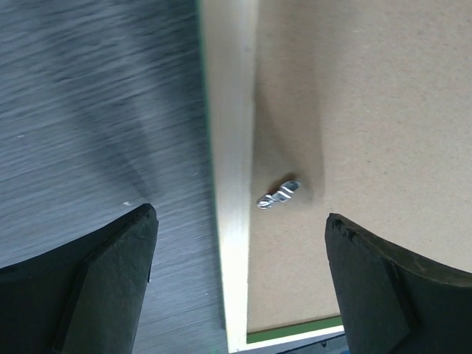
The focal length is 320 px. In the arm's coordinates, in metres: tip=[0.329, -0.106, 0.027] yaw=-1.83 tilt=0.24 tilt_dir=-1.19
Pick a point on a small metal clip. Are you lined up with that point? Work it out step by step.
Small metal clip: pixel (282, 195)
Going straight down, the gripper lands at: (236, 195)
Offset right in the image: about 0.024 m
Offset up in the image: about -0.004 m
Image right, in the arm's axes = (cos(yaw), sin(yaw)) = (cos(-1.83), sin(-1.83)) = (-0.256, -0.967)
Image up, in the arm's axes = (-sin(yaw), cos(yaw)) = (0.967, -0.256)
Move = offset right * image right + offset up * image up = 0.024 * (-0.256, -0.967) + (-0.004) * (0.967, -0.256) = (-0.010, -0.022) m
Goal = tip + move = (0.329, -0.106) + (-0.010, -0.022) = (0.319, -0.128) m
Length of the move = sqrt((-0.010)^2 + (-0.022)^2) = 0.024 m
Lined up (within 0.02 m)? 0.024 >= 0.02, so no
